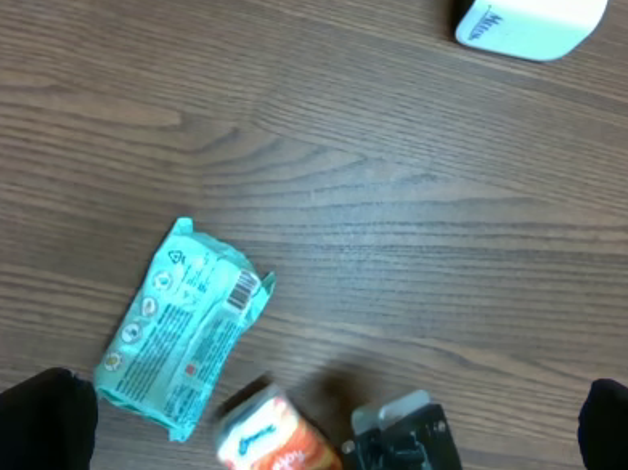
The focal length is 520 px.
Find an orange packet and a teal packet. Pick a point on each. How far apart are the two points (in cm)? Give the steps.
Orange packet: pixel (275, 451), depth: about 32.7 cm
Teal packet: pixel (204, 294), depth: about 33.3 cm
Offset in the image plane: about 10.8 cm
Depth offset = 33.3 - 32.7 = 0.6 cm
Straight-line distance = sqrt(offset in the image plane^2 + depth offset^2) = sqrt(10.8^2 + 0.6^2) = 10.8 cm
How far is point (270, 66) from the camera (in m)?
0.37
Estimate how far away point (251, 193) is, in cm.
36.2
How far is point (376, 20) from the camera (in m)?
0.38
